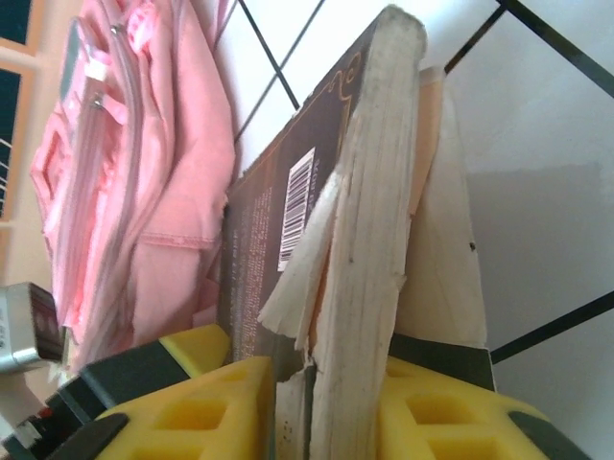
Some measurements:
Input: What's farther from the viewpoint: the point at (159, 44) or the point at (31, 302)? Return JSON.
Output: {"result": "point at (159, 44)"}
Input: What's the z-distance of the point at (29, 349) from the camera, in mm? Return JSON.
Output: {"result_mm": 188}
Input: I need the actual distance from the point at (29, 349) to the point at (31, 302), not the on-screen one. Give it in mm. Return JSON.
Output: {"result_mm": 25}
Input: Of the point at (499, 344) and the point at (37, 337), which sits deeper in the scene? Return JSON.
Output: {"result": "point at (37, 337)"}
Input: The point at (252, 185) is how far from the camera, in mm? Return JSON.
Output: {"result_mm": 169}
